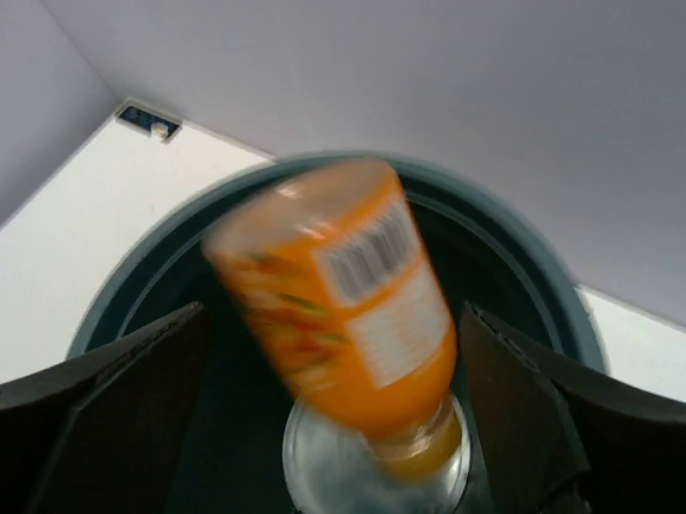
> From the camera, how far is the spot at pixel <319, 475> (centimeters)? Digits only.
39.1
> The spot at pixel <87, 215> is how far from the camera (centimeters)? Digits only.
58.7
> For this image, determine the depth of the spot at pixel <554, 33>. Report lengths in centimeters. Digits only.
26.7
